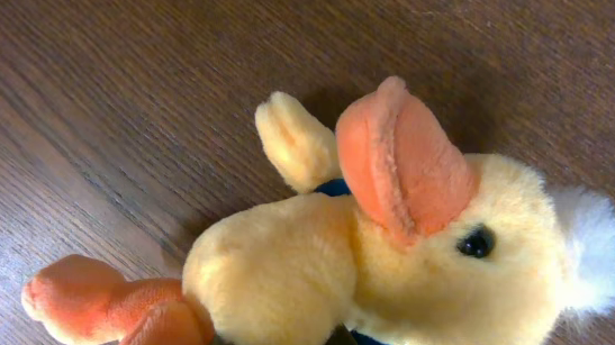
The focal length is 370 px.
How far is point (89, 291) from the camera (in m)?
0.099
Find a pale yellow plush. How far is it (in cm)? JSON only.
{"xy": [316, 261], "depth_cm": 8.0}
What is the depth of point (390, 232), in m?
0.082
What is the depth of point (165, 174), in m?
0.136
